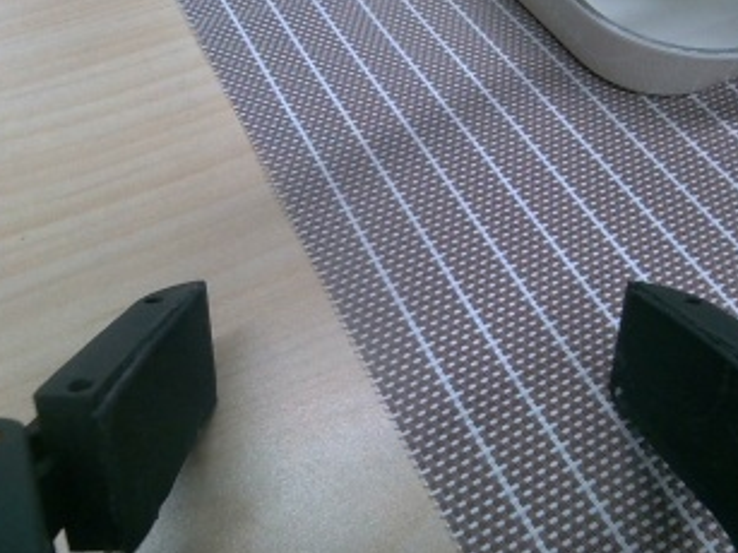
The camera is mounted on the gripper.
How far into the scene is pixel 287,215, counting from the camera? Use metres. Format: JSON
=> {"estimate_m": 0.123}
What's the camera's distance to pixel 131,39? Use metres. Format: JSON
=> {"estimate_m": 0.153}
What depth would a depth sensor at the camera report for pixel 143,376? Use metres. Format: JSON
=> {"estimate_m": 0.067}
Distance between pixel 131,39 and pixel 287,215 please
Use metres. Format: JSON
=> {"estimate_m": 0.082}
